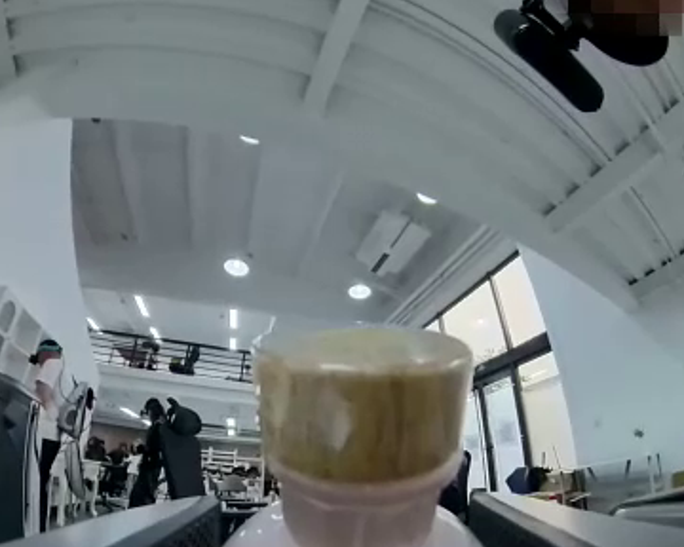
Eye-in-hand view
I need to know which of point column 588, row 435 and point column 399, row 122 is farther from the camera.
point column 588, row 435

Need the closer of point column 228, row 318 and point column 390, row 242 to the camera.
point column 390, row 242

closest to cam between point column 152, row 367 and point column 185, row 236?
point column 152, row 367

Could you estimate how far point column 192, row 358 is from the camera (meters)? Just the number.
5.87

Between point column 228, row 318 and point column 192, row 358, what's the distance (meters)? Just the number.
1.61

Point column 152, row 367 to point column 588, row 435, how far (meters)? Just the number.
7.86

